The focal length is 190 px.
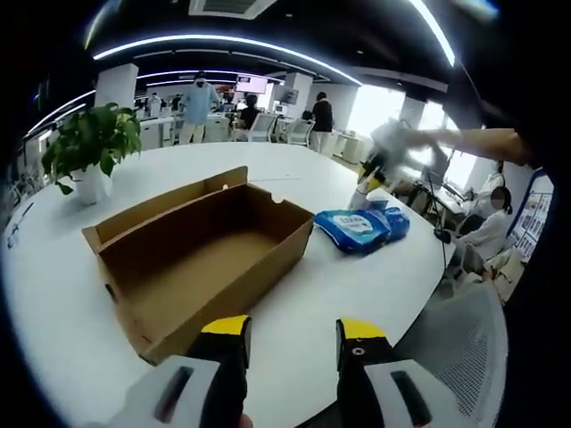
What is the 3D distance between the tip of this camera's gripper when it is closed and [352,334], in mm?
52

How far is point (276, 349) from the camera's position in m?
0.20

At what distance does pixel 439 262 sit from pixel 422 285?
17.3 cm

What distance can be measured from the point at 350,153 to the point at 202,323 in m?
4.62

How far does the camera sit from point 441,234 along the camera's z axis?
567 millimetres

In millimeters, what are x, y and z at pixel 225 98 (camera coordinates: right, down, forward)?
(-2066, -3999, 4283)

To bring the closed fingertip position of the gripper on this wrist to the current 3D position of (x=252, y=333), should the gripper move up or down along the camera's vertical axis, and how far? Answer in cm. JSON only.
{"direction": "down", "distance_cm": 7.8}

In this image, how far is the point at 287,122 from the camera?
302.7 centimetres

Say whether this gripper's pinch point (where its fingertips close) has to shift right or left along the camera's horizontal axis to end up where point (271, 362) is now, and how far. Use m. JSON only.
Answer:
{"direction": "left", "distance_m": 0.025}

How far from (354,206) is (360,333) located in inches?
17.80

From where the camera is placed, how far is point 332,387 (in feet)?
0.55

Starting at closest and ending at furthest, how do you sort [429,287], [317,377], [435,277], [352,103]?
[317,377] < [429,287] < [435,277] < [352,103]

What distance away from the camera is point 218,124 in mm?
2432

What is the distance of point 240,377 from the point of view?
2.54 inches

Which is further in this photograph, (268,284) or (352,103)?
(352,103)

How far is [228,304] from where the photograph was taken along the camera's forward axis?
0.592 ft

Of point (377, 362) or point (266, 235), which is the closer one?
point (377, 362)

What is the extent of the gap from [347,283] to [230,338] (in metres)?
0.27

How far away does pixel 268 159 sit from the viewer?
80.5 centimetres

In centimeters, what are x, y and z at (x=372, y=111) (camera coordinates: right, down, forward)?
(199.5, -311.7, 378.6)

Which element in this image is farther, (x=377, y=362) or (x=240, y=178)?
(x=240, y=178)

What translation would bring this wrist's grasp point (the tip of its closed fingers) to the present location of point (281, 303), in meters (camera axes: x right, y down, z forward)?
(-0.016, 0.052, 0.134)

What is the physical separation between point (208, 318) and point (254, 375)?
0.09 metres

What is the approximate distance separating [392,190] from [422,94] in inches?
124.46

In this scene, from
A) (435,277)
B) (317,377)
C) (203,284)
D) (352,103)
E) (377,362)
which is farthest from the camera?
(352,103)

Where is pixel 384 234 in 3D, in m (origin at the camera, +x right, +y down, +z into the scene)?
(0.221, 0.006, 0.423)

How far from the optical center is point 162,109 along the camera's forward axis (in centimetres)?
318.2
